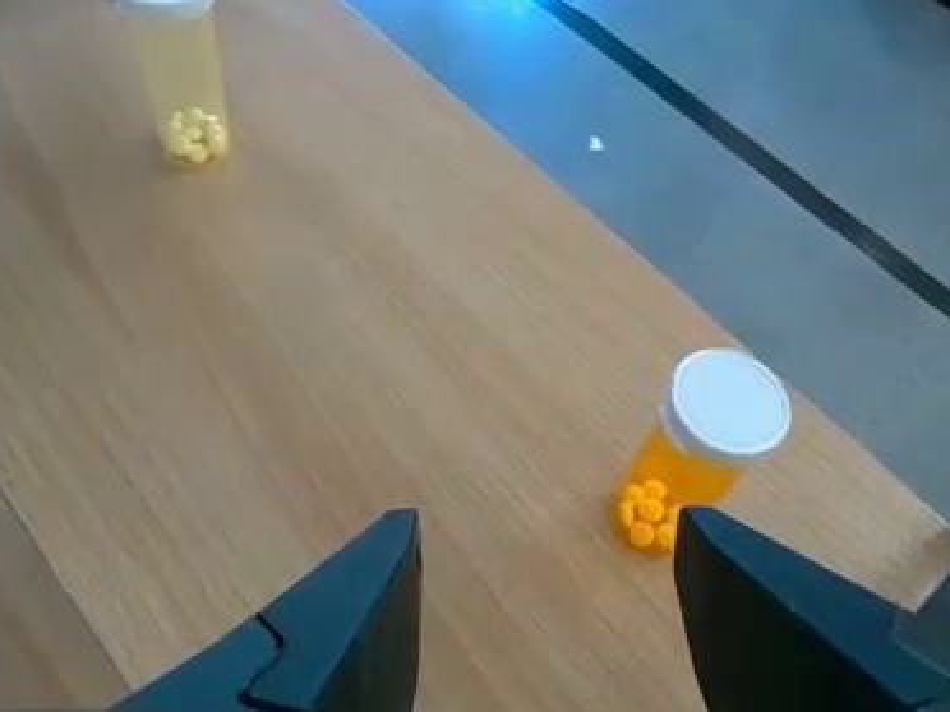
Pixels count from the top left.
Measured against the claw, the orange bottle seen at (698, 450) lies right.
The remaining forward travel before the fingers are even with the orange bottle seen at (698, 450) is 0.06 metres.
